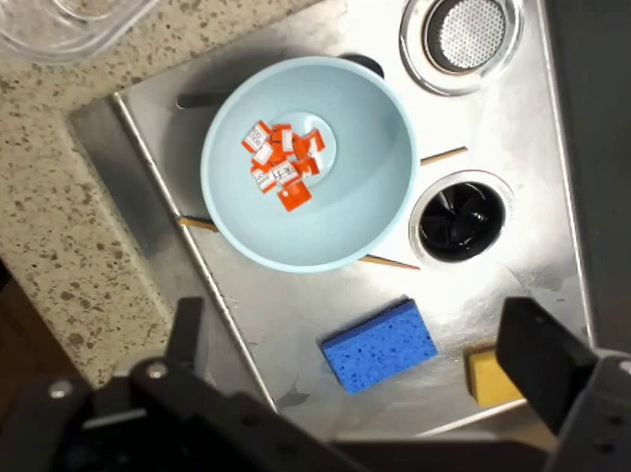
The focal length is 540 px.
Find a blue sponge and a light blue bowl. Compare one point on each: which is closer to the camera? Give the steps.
Blue sponge: at (379, 345), depth ≈ 61.1 cm
Light blue bowl: at (362, 170), depth ≈ 50.1 cm
Compare the depths: 50.1 < 61.1
Closer: light blue bowl
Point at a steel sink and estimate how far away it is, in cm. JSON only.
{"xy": [288, 402], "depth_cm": 65.0}
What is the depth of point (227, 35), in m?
0.330
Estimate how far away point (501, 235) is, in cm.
57.8
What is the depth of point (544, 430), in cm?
65.4
